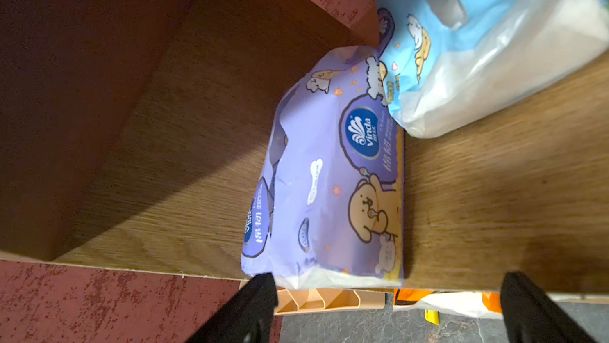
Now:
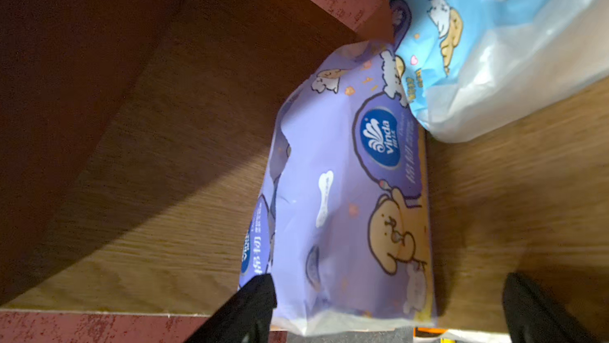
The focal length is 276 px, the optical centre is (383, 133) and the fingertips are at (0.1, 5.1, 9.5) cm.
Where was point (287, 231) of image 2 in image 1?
[283, 207]
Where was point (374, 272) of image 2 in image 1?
[352, 240]
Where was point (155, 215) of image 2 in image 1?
[171, 192]
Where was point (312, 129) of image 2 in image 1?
[306, 123]
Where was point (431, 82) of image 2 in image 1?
[405, 88]
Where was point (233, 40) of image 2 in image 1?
[237, 38]
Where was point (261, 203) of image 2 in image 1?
[262, 184]
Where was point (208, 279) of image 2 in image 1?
[216, 247]
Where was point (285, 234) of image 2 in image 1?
[281, 210]
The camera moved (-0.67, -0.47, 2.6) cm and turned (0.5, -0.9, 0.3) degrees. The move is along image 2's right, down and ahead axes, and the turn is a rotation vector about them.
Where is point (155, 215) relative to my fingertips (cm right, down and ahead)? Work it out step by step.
Same point in image 1: (171, 192)
Lens distortion: small
Without the rotation = (171, 192) rotated by (-0.5, 0.9, -0.3) degrees = (178, 195)
Shift in x = 178 − 155 = 23 px
Pixels from centre = 178 − 383 = -205 px
Depth = (focal length × move right − pixels from centre × move ahead) / shift = (276 × (-0.67) − (-205) × 2.6) / 23 = (-184.92 − (-533)) / 23 = 348.08 / 23 = 15.1 cm
Right of the camera ≈ -12.5 cm
Down from the camera ≈ 4.2 cm
Offset = (right, down, depth) − fingertips = (-12.5, 4.2, 15.1) − (0.1, 5.1, 9.5) = (-12.6, -0.9, 5.6) cm
Would the fingertips close on that exact spot? no
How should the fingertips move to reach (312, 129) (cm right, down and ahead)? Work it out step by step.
Same point in image 1: (306, 123)
Lens distortion: small
Without the rotation = (306, 123) rotated by (-0.5, 0.9, -0.3) degrees = (311, 126)
Shift in y = 126 − 129 = -3 px, too small to triangulate
Depth ≈ 13.2 cm
Right of the camera = (x − centre x) × depth / focal length = (312 − 383) × 13.2 / 276 = -3.4 cm
Down from the camera = (y − centre y) × depth / focal length = (129 − 133) × 13.2 / 276 = -0.2 cm
Offset = (right, down, depth) − fingertips = (-3.4, -0.2, 13.2) − (0.1, 5.1, 9.5) = (-3.5, -5.3, 3.7) cm
Would the fingertips close on that exact spot? no
